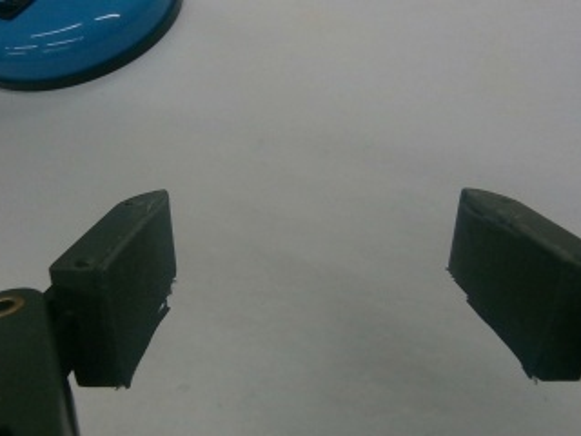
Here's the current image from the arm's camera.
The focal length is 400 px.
depth from camera for the spot at <200, 217>
17.0 cm from the camera.
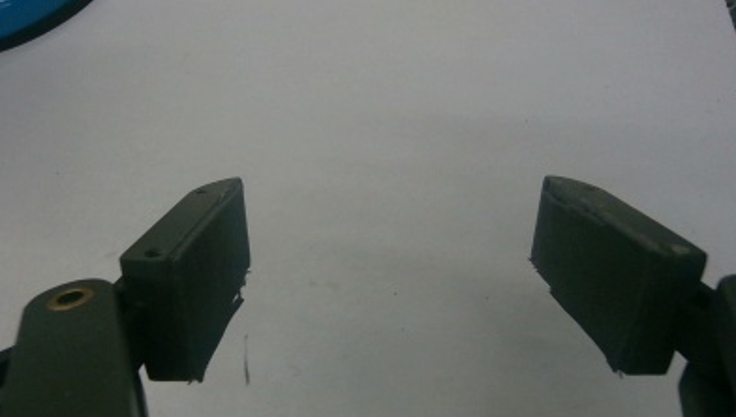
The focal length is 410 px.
depth from camera for the spot at <126, 198>
17.1 cm from the camera.
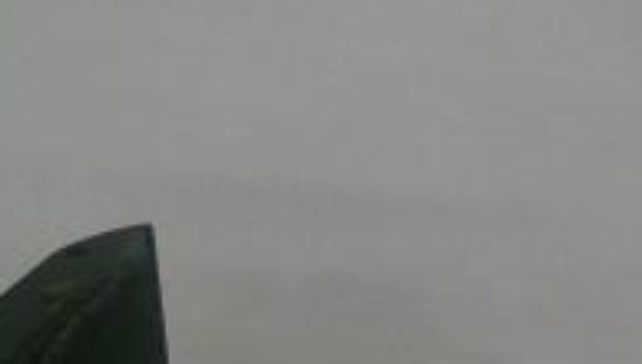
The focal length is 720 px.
depth from camera for the spot at <481, 130>
19.8 cm from the camera.
